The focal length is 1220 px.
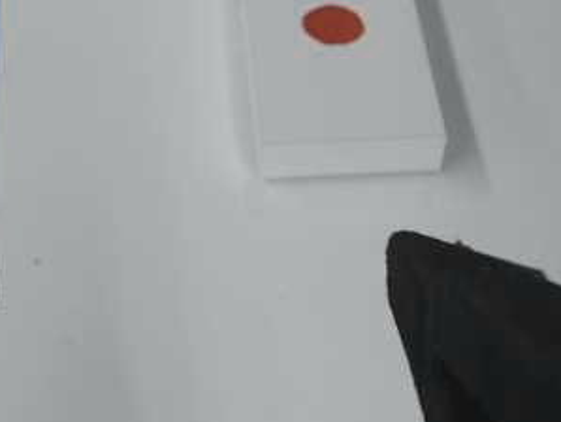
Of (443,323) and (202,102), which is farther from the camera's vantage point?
(202,102)

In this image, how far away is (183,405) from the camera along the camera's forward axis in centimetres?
32.0

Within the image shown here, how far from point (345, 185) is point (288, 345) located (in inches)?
2.33

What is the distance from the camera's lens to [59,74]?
39.2cm

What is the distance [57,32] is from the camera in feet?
1.321

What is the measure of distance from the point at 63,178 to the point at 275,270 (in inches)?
2.82

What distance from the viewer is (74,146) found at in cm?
37.4

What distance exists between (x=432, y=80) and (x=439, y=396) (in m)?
0.246

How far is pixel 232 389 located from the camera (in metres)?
0.323

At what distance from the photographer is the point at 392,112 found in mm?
364

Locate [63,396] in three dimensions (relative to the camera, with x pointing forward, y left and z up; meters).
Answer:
(0.320, 0.057, -0.049)

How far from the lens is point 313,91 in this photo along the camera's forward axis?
0.368 m

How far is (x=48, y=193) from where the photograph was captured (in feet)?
1.188

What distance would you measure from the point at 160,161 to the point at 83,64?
48mm

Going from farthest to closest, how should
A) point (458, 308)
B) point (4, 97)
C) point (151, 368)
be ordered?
point (4, 97) → point (151, 368) → point (458, 308)

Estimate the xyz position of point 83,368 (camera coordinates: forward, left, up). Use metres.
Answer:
(0.326, 0.053, -0.042)

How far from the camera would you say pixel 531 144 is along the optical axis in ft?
1.247

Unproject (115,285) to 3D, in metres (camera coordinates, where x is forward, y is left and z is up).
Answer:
(0.343, 0.046, -0.021)

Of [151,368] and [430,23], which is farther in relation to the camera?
[430,23]

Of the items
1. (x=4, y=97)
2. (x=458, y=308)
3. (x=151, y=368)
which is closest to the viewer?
(x=458, y=308)

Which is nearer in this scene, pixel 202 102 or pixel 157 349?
pixel 157 349

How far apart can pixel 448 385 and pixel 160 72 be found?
273 mm
